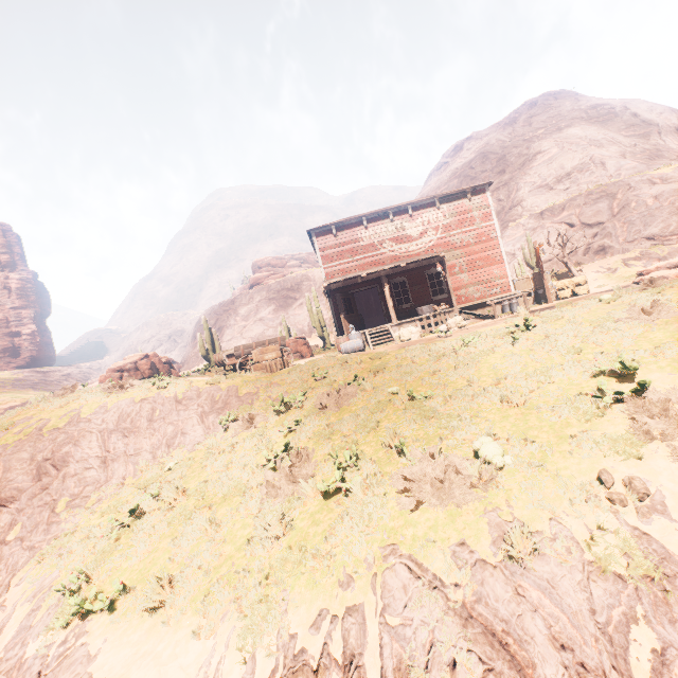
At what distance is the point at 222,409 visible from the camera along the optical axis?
40.5ft

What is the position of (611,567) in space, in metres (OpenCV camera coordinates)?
(2.94, 2.46, 3.66)

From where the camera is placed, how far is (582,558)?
3857 millimetres

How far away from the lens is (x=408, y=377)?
995 centimetres

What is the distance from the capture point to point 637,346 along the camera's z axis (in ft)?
24.3

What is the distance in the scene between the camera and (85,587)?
20.7ft

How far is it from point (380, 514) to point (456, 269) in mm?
16172

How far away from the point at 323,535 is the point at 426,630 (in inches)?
78.6

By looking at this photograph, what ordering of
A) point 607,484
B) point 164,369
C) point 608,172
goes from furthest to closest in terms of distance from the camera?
1. point 608,172
2. point 164,369
3. point 607,484

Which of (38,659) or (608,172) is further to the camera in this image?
(608,172)

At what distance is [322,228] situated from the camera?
62.3ft

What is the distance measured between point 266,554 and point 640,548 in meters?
4.96

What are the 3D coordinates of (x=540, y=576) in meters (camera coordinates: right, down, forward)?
(2.28, 2.69, 3.84)

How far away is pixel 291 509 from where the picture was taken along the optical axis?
614 centimetres

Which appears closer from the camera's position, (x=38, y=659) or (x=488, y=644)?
(x=488, y=644)

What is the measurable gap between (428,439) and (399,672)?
3.74m

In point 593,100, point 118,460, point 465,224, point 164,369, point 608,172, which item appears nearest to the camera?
point 118,460

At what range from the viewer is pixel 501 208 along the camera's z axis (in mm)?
43531

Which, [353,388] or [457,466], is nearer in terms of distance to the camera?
[457,466]

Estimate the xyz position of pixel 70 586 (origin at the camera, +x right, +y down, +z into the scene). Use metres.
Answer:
(-5.20, 4.79, 6.57)

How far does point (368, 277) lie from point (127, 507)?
13.0 m

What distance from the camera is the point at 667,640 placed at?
10.4 feet

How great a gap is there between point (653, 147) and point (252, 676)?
55.4 meters
